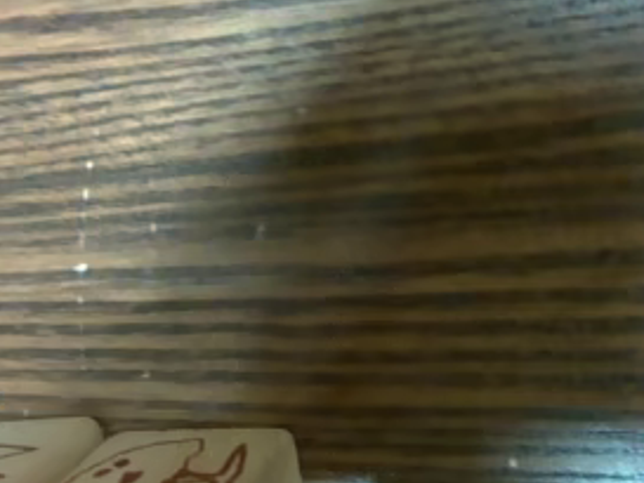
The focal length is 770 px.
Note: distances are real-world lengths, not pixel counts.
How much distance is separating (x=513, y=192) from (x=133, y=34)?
2.06 inches

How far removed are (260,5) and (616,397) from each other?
0.066 metres

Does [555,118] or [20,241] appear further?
[20,241]

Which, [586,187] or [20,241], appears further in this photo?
[20,241]

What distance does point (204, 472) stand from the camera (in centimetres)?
9.7

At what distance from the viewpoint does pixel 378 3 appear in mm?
92

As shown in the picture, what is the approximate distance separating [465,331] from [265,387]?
29 millimetres

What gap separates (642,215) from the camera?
90 millimetres

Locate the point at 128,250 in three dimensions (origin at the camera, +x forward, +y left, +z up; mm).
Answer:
(107, 27, -1)

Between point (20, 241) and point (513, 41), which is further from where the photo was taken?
point (20, 241)

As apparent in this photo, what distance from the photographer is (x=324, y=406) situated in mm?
105

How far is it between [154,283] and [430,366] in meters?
0.040

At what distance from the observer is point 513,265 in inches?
3.72

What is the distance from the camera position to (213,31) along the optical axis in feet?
0.320

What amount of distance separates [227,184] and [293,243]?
0.038 feet

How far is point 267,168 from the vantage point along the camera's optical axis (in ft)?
0.327

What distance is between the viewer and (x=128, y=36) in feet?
0.330

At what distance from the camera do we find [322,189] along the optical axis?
0.099m

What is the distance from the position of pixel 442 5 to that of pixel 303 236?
3.3 centimetres

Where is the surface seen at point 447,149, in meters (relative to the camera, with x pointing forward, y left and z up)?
(0.094, -0.015, 0.011)

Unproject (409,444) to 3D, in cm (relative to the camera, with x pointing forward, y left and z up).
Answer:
(10.4, -1.2, -2.8)
